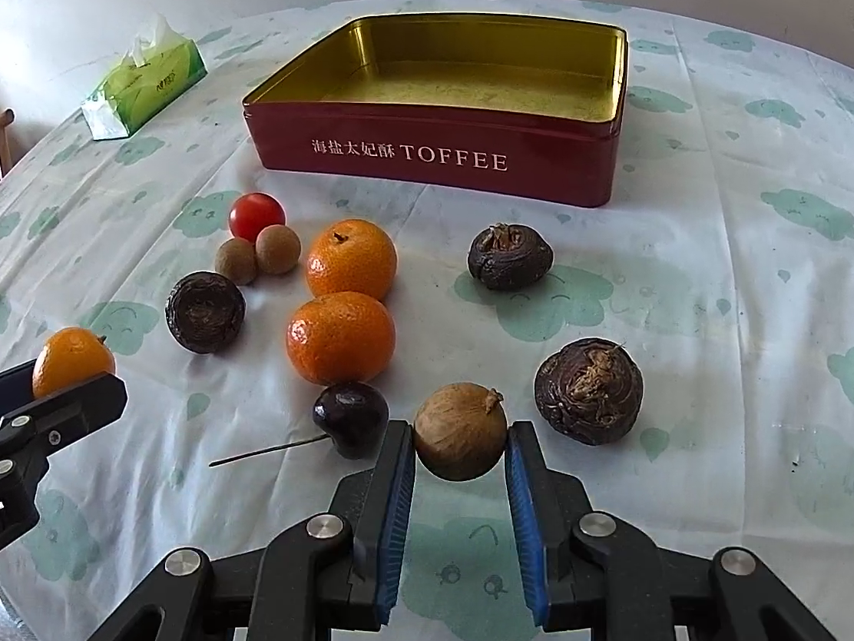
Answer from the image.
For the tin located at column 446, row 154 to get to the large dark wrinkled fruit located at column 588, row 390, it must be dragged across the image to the right.
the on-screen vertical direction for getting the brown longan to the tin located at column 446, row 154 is up
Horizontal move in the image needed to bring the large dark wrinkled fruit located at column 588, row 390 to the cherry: left.
